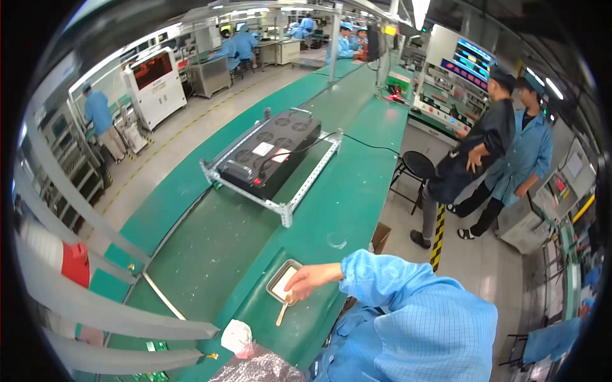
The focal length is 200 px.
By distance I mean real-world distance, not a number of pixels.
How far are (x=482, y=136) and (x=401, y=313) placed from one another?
3.278 ft

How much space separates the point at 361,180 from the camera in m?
0.894

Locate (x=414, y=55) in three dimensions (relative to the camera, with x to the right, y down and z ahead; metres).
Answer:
(1.603, -2.270, 2.174)

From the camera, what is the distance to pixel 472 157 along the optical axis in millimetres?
806

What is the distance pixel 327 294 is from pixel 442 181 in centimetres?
104.1

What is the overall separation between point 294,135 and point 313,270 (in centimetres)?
59.7

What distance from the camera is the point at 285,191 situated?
0.847 meters

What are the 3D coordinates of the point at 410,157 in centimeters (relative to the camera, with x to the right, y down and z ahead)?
(82.0, -34.9, 147.8)

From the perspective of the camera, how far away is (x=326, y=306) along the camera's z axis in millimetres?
558

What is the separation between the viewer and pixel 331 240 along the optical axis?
710mm

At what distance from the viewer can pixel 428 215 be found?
1.274 metres

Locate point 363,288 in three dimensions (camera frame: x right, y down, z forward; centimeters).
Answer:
(10.5, 18.9, 37.0)

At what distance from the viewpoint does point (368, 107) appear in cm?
146.4

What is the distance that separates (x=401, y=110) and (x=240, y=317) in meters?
1.772

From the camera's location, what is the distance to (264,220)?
2.473ft

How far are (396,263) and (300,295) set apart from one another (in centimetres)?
24.4

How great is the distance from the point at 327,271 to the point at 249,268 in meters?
0.359

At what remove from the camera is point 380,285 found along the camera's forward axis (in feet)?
1.135
